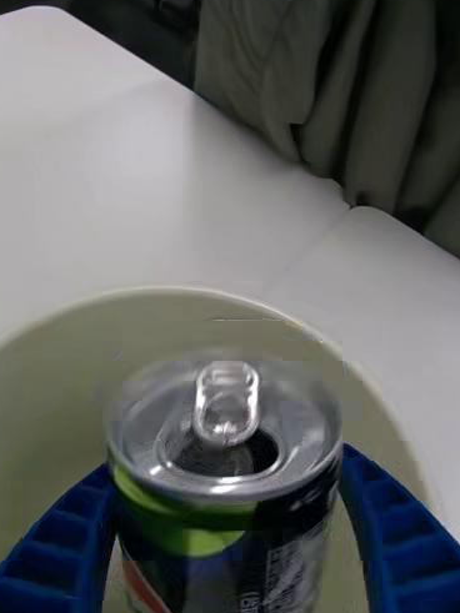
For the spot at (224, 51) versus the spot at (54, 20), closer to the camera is the spot at (224, 51).
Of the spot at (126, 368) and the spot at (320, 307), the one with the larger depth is the spot at (320, 307).
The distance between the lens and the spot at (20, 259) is 51 centimetres.
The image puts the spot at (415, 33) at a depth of 44 centimetres.
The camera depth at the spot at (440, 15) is 44 centimetres.
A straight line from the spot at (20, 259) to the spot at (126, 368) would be 31 centimetres long.
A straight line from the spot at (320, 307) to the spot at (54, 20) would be 63 centimetres long.
